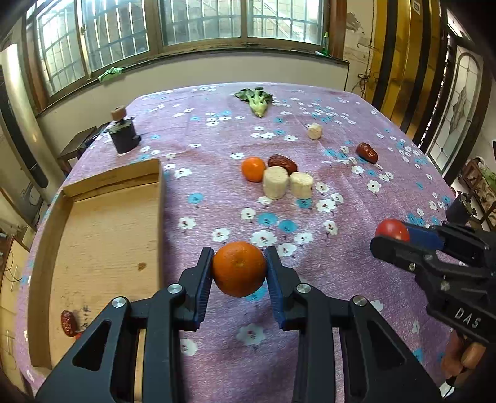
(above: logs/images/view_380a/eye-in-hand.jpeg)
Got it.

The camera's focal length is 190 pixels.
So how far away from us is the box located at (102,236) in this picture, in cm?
Estimated at 20.8 centimetres.
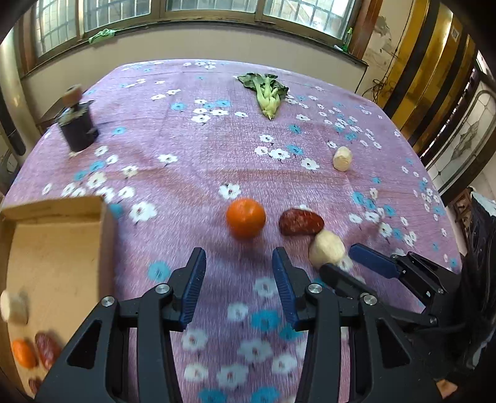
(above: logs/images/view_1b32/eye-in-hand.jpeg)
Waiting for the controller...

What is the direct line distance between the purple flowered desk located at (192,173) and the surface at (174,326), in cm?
It's about 16.3 centimetres.
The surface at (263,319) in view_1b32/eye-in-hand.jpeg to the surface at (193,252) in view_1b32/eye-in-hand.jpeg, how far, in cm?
About 8.2 centimetres.
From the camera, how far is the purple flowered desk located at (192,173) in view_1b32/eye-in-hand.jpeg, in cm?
20.2 centimetres.
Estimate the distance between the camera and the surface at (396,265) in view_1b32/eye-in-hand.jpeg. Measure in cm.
Depth: 11.9 centimetres.
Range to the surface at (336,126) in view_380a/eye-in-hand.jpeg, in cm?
Depth: 39.0 centimetres.
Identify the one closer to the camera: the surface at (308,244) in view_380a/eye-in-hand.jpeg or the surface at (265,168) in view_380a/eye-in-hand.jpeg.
The surface at (308,244) in view_380a/eye-in-hand.jpeg is closer to the camera.
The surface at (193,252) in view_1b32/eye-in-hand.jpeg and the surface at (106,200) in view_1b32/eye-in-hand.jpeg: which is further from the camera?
The surface at (106,200) in view_1b32/eye-in-hand.jpeg is the farther one.
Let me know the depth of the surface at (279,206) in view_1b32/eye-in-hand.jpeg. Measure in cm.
The depth is 19.4 centimetres.
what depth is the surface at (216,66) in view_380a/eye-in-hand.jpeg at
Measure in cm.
Approximately 102.4 centimetres.
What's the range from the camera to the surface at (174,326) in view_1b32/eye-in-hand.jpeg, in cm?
Its depth is about 6.4 centimetres.
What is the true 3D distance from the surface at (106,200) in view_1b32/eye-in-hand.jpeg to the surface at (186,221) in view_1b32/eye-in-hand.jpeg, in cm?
They're about 9.4 centimetres apart.
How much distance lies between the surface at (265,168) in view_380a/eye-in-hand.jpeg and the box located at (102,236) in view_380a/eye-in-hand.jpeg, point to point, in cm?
Around 24.3 centimetres.
